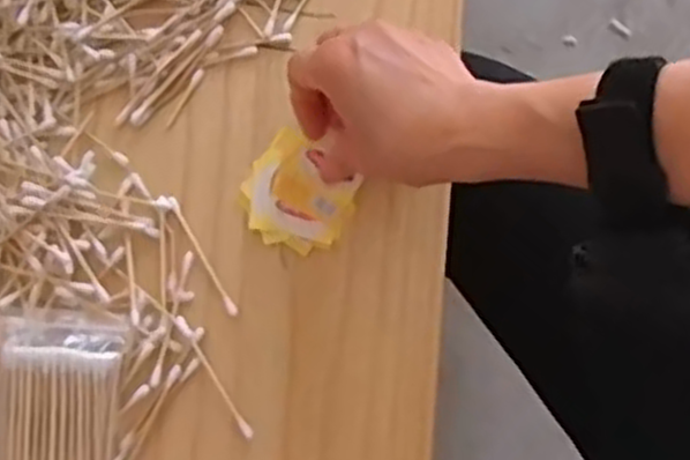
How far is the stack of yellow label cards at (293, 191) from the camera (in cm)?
48.2
